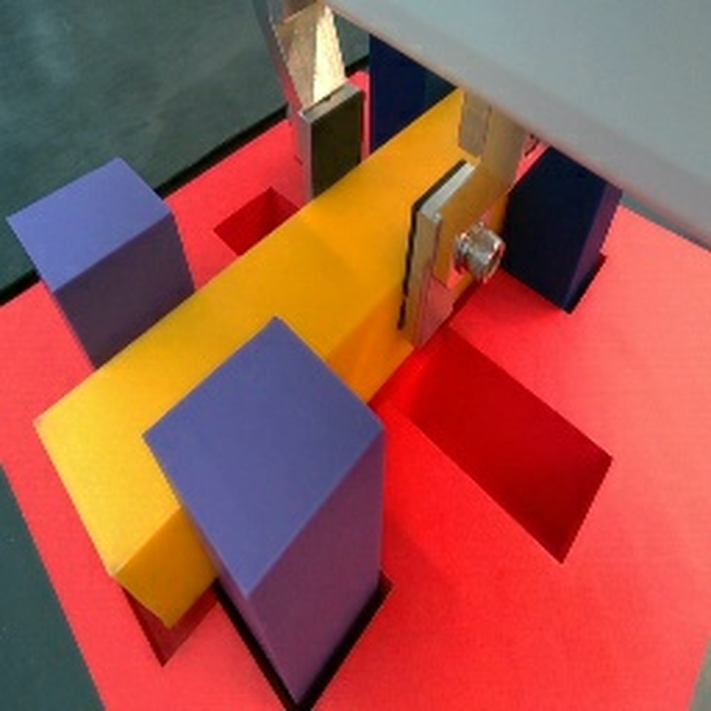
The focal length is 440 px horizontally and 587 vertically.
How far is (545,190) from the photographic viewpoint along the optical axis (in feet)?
0.480

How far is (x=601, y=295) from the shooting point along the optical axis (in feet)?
0.541

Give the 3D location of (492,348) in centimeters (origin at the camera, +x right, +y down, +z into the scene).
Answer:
(5.2, -0.3, 15.4)

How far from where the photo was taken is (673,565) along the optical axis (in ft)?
0.375

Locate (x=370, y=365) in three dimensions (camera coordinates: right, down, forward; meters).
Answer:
(0.007, 0.002, 0.132)

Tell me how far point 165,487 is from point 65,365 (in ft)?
0.303

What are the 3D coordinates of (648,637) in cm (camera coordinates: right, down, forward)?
(7.4, 5.1, 10.6)

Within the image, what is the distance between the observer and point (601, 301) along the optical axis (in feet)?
0.536

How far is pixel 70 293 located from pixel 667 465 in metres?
0.165

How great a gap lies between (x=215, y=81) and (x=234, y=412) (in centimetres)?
30.1

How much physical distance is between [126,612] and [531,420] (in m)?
0.131

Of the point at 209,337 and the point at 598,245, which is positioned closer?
the point at 209,337

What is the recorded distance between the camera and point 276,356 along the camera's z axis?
7.9cm

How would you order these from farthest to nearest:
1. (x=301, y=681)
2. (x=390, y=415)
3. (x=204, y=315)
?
(x=390, y=415), (x=204, y=315), (x=301, y=681)

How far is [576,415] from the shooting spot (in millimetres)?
139

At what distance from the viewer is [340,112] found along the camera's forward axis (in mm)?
129

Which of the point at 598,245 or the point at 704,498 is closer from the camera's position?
the point at 704,498

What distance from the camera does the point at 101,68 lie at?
0.279 metres

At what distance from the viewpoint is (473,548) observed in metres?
0.118

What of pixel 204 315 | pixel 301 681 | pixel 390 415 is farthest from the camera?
pixel 390 415

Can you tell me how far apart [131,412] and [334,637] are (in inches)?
2.37

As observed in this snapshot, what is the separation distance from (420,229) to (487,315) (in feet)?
0.212

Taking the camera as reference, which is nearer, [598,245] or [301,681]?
[301,681]
